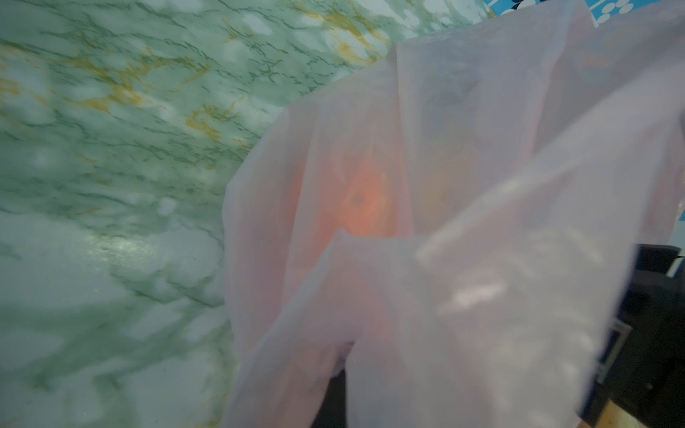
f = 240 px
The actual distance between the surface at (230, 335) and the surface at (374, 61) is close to 0.212 metres.
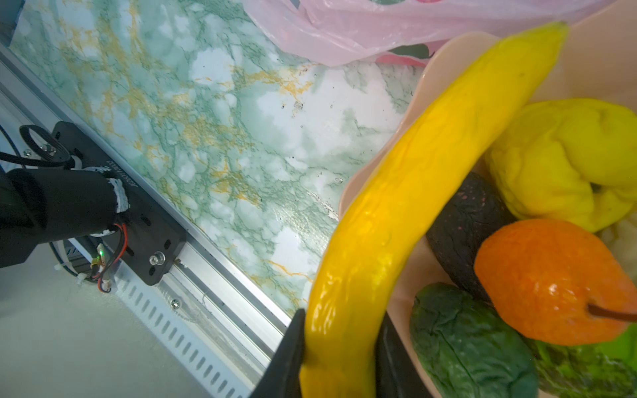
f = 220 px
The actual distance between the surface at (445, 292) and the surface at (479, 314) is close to 0.020 metres.
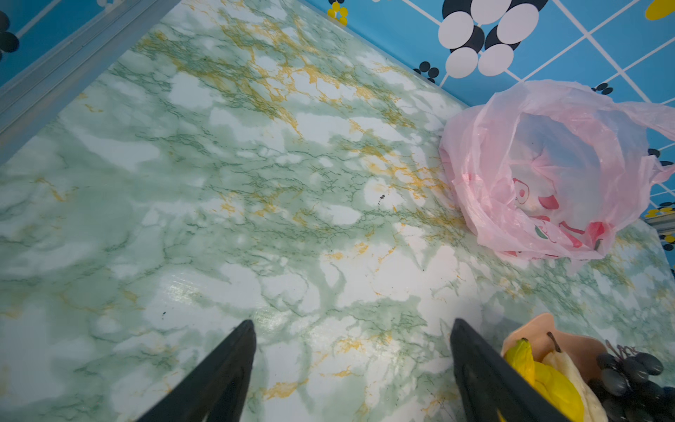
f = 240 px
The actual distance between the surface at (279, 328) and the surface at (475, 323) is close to 0.243 metres.
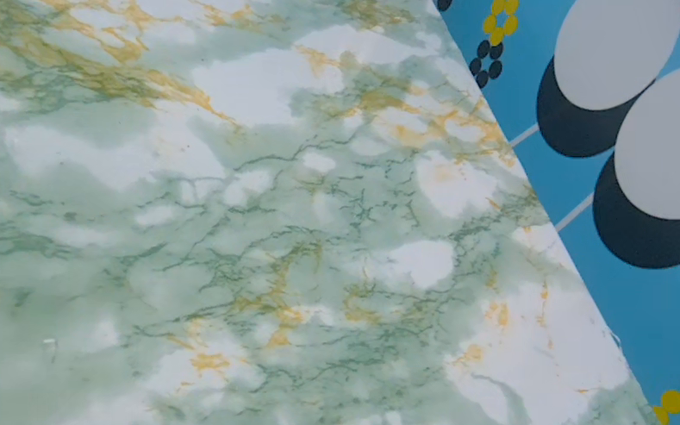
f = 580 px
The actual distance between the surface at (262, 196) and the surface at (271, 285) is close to 0.043 metres.
